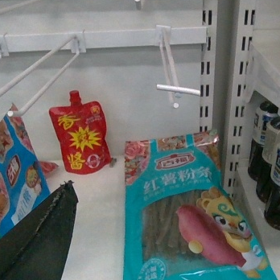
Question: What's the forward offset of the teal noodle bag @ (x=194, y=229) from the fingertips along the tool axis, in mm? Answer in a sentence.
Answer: The remaining forward travel before the fingers are even with the teal noodle bag @ (x=194, y=229) is 252 millimeters.

